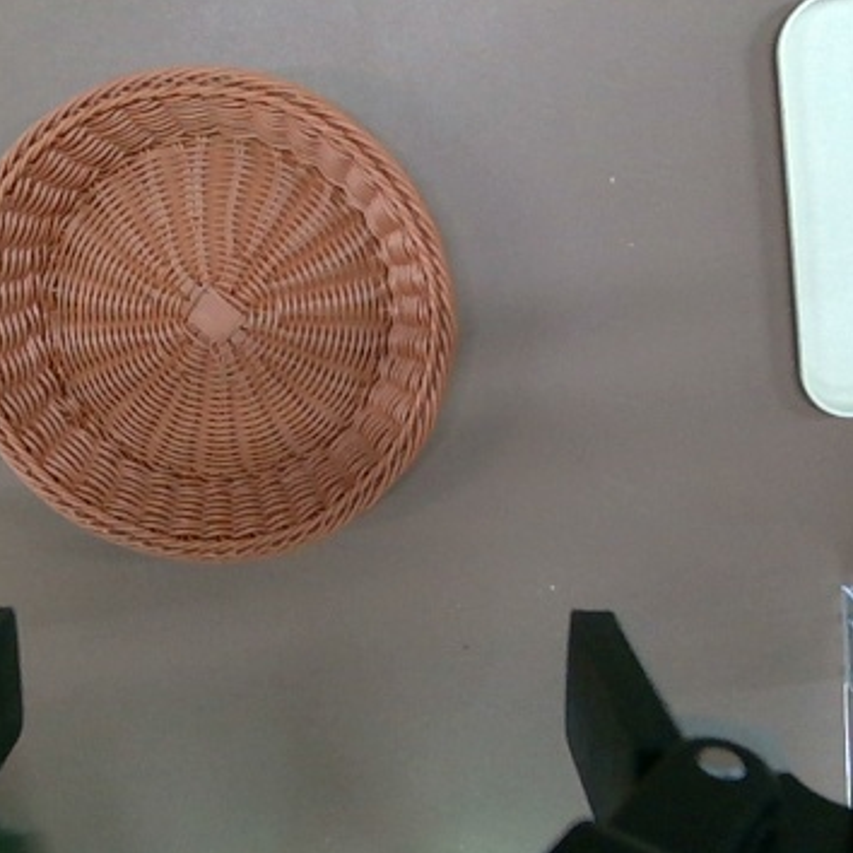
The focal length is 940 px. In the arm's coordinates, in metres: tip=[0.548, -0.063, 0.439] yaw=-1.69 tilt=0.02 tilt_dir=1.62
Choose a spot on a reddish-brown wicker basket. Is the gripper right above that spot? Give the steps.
Reddish-brown wicker basket: at (206, 302)
Spot straight below the gripper: (360, 294)
Error right in the image ≈ -0.097 m
Error up in the image ≈ -0.004 m
Image right, in the arm's axes = (cos(yaw), sin(yaw)) = (cos(-1.69), sin(-1.69)) = (-0.119, -0.993)
Image up, in the arm's axes = (-sin(yaw), cos(yaw)) = (0.993, -0.119)
Move = error right × image right + error up × image up = -0.097 × (-0.119, -0.993) + (-0.004) × (0.993, -0.119) = (0.008, 0.097) m
Goal = tip + move = (0.548, -0.063) + (0.008, 0.097) = (0.556, 0.034) m
Length of the move = √(0.008² + 0.097²) = 0.097 m
Lined up (within 0.02 m)? 0.097 ≥ 0.02, so no
